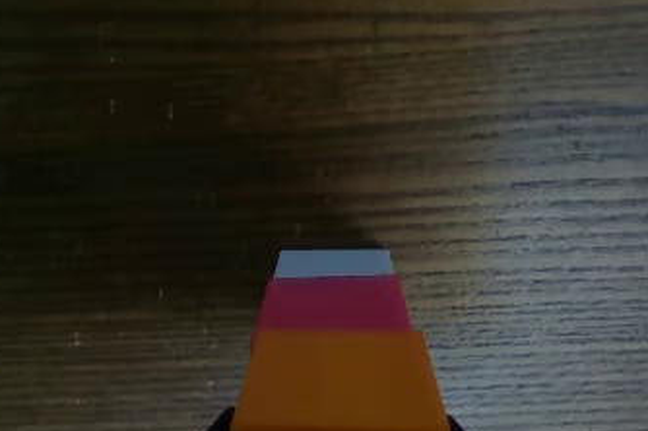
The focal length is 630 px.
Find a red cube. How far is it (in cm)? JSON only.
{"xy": [334, 303], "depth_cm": 11.3}
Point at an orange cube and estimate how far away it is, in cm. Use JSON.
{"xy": [342, 420], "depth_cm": 8.0}
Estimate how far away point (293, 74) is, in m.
0.139
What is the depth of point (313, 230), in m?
0.148
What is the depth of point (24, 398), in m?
0.159
